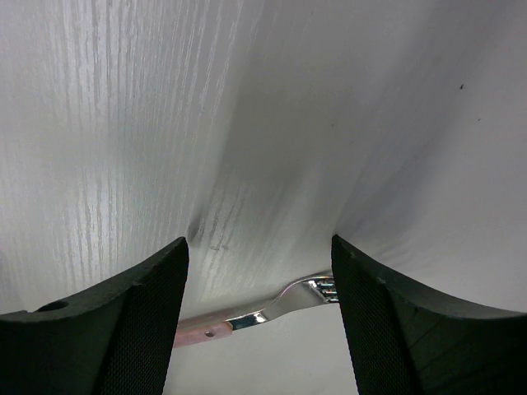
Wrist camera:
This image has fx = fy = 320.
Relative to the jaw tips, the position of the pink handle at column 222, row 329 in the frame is lower.
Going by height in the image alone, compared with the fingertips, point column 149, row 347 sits lower.
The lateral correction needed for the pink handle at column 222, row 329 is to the left.
